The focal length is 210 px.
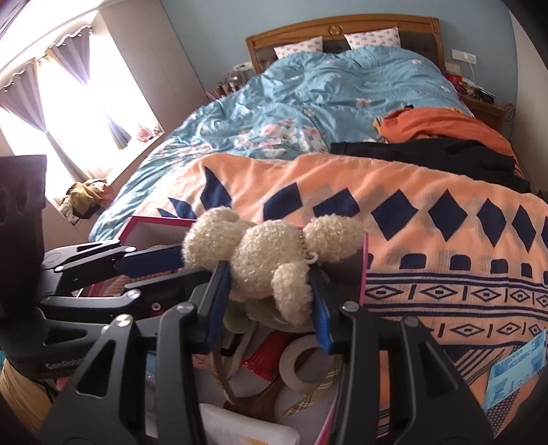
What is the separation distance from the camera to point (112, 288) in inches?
8.35

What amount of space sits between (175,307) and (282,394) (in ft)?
0.555

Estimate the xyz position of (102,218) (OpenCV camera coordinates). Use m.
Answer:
(-0.949, -0.016, 0.898)

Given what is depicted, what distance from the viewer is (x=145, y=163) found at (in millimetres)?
1029

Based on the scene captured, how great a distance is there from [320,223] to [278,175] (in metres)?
0.269

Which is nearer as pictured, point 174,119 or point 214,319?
point 214,319

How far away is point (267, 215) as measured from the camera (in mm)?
306

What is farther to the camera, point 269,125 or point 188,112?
point 188,112

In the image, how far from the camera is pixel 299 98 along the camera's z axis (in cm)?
82.9

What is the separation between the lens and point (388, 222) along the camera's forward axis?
0.251 meters

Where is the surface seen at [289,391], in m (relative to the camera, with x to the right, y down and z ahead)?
(0.017, 0.167, 0.160)

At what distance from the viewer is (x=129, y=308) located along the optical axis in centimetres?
7.9

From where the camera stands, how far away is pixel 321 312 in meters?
0.079

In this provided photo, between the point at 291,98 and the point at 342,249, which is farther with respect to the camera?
the point at 291,98

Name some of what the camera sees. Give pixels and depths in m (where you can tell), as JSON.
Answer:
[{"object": "tape roll", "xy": [305, 364], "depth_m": 0.174}, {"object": "blue ticket", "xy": [516, 370]}, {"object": "box", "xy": [364, 270], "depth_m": 0.125}]

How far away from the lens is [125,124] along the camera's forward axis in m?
1.889

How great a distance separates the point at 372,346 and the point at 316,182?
0.275 metres

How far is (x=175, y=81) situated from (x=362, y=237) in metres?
2.930
